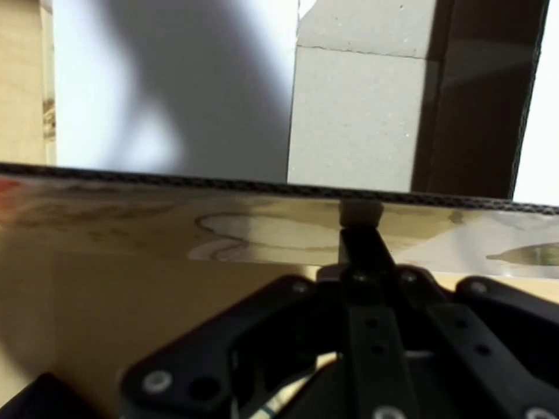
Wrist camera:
Query: What's the depth of the surface at <1, 68> in this frame? Measure in centimeters.
Result: 31.9
Query: What's the depth of the surface at <389, 49> in this frame? Measure in centimeters.
Result: 33.5
Query: What's the depth of the surface at <24, 288> in this frame? Measure in centimeters.
Result: 34.5
Query: What's the depth of the surface at <159, 396> in this frame? Measure in centimeters.
Result: 8.1
Query: What's the depth of the surface at <272, 313> in this frame? Measure in centimeters.
Result: 10.8
Query: What's the depth of the surface at <225, 341> in this frame? Measure in centimeters.
Result: 9.7
Query: What's the camera depth reading for the surface at <132, 338>? Measure in centimeters.
Result: 35.7
